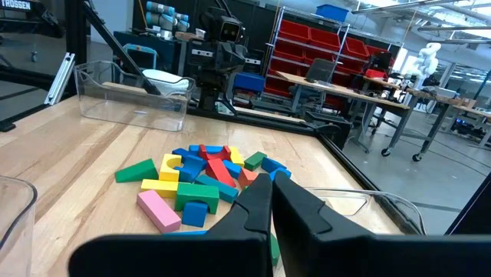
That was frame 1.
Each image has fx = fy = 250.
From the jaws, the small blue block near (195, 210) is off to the left as seen in the photo.
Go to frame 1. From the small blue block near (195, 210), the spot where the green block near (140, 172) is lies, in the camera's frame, 3.9 inches left, 1.7 inches up and 2.3 inches forward.
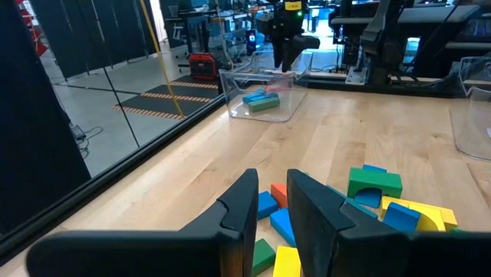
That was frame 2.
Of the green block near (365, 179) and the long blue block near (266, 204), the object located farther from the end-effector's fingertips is the green block.
